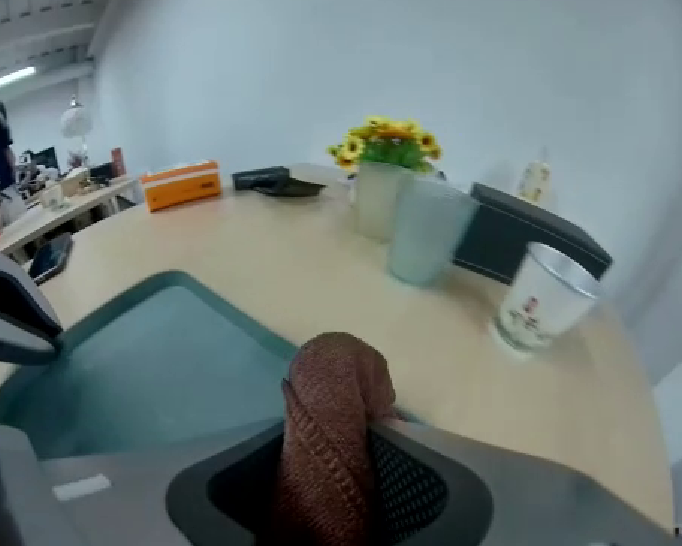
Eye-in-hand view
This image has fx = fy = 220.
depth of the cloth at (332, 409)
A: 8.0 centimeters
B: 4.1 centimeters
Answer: A
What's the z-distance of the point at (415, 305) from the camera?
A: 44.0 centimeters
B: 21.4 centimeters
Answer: B
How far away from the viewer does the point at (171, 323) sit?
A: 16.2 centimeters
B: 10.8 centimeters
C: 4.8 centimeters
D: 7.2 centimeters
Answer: A
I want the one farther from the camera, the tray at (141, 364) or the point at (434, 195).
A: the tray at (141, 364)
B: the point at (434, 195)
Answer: B
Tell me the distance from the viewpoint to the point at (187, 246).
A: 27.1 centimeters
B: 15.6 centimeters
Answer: A
